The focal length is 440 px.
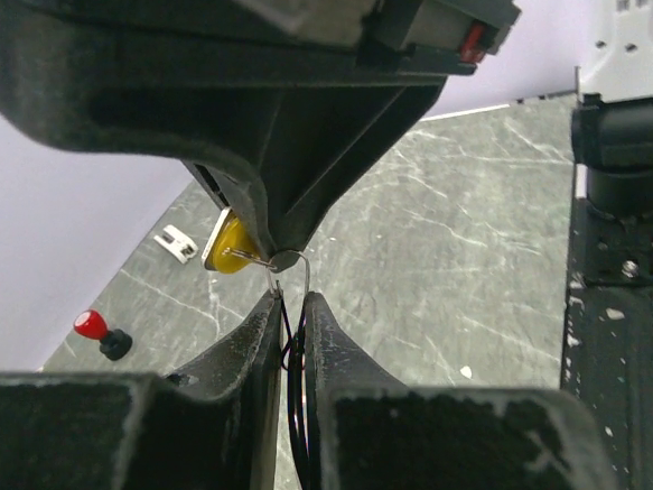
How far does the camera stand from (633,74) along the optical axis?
311 mm

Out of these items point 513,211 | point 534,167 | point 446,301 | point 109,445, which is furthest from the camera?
point 534,167

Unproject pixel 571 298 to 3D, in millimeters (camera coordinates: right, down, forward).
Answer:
(219, 48, 393)

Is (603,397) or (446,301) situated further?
(446,301)

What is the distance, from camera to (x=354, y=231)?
1.917 feet

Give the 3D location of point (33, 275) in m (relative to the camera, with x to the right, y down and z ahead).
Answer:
(-0.469, 0.048, 0.683)

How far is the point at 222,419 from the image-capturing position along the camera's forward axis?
0.197 feet

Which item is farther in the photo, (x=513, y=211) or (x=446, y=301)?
(x=513, y=211)

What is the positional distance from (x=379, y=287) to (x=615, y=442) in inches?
10.03

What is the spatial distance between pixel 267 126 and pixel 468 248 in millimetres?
443

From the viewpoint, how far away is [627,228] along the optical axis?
1.322 ft

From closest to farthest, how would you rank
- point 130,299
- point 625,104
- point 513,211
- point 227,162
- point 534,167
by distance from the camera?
point 227,162, point 625,104, point 513,211, point 534,167, point 130,299

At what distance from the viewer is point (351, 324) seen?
475 mm

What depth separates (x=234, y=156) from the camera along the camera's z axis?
0.231ft

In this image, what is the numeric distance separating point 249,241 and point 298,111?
1.81 inches

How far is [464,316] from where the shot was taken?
42.5cm

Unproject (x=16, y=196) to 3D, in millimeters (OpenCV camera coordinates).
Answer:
(-478, -74, 657)

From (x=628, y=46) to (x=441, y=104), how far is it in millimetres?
448

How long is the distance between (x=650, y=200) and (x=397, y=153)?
0.349 meters

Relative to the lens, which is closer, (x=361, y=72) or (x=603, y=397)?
(x=361, y=72)

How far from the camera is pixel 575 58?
62.3 centimetres

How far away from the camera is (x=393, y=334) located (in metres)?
0.444
